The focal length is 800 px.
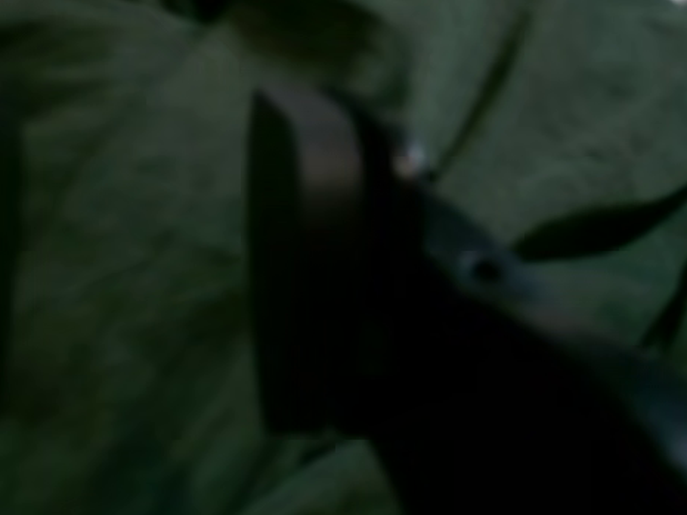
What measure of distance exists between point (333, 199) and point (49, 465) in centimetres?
8.2

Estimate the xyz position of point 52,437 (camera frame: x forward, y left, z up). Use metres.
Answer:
(0.139, 0.052, -0.033)

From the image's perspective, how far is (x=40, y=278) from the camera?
14.5 cm

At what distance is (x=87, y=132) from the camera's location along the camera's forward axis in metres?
0.15

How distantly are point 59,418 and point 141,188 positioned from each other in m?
0.05

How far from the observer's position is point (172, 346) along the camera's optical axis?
0.15 metres

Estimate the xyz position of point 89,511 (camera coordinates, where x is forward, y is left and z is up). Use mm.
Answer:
(138, 45, -45)

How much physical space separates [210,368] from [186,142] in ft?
0.15

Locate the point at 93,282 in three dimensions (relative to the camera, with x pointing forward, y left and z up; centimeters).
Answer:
(14.8, 4.8, -0.5)

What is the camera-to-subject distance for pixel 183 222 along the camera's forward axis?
0.517 feet

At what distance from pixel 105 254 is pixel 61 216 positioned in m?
0.01

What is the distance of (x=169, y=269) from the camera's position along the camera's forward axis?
155 millimetres

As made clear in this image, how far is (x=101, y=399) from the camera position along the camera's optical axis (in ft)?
0.47

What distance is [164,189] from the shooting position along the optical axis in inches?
6.16

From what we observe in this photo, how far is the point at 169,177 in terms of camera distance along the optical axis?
157 millimetres

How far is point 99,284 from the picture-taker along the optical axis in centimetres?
14.9
